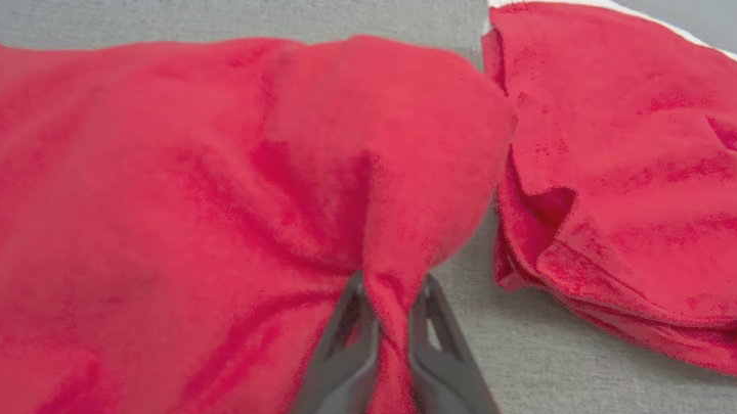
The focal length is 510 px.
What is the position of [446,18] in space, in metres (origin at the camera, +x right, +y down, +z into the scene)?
(0.043, -0.103, 0.286)

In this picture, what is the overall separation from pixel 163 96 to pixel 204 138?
0.058 ft

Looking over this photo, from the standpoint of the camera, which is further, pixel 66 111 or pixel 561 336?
pixel 561 336

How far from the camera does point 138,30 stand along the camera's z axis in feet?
0.781

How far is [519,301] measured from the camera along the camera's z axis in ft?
0.624

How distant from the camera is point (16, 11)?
234 mm

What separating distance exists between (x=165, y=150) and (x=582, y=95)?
0.154 meters

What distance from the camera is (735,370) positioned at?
17.2cm

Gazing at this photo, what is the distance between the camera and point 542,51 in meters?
0.200

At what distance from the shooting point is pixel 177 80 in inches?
5.16

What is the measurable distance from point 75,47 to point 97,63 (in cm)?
10.6

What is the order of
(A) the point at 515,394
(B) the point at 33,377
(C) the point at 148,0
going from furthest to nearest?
(C) the point at 148,0 > (A) the point at 515,394 > (B) the point at 33,377

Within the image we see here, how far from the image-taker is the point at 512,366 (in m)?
0.176

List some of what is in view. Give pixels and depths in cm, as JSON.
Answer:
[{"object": "red cloth", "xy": [640, 174], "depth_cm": 18.4}, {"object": "garment", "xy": [77, 266], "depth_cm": 11.2}]

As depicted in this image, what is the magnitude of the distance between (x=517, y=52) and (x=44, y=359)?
0.592 feet

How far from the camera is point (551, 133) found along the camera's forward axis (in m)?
0.181

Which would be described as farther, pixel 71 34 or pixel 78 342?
pixel 71 34

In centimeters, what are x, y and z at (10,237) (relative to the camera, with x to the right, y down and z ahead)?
(-8.4, 0.7, 11.9)
